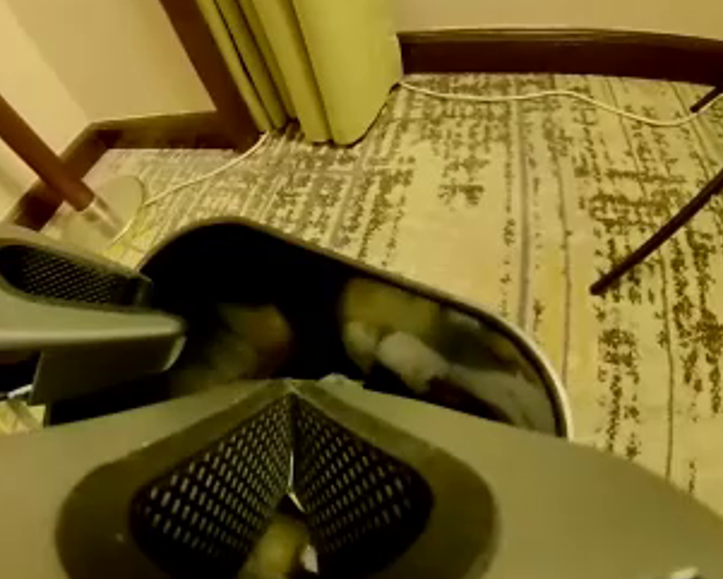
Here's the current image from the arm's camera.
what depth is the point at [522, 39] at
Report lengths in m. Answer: 0.633 metres
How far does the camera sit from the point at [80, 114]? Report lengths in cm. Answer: 79.0 centimetres
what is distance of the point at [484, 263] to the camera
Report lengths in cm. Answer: 52.9 centimetres
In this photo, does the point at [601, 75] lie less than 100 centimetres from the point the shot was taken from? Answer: Yep
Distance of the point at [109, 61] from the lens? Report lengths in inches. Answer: 23.6 inches
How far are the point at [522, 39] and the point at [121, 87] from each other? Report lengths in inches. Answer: 37.8 inches
